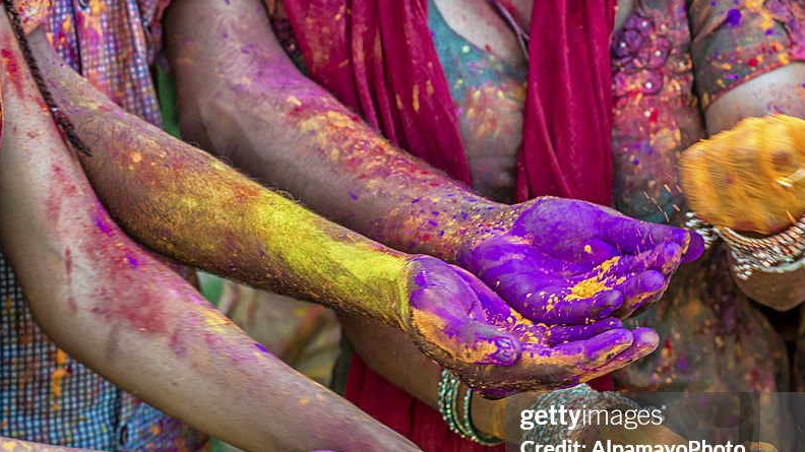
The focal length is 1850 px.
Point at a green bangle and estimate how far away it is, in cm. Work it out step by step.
Pixel: (451, 410)
Endpoints: (440, 374), (484, 445)
Span in the image = sqrt((484 - 440)**2 + (445 - 374)**2) = 84 px
Real span ~ 4.4 cm
Depth = focal length * real span / span in the image = 1850 * 4.4 / 84 = 96.9 cm
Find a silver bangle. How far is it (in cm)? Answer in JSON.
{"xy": [777, 245], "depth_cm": 93.4}
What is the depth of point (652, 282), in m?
0.828
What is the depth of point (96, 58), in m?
0.978
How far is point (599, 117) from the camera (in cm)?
98.0
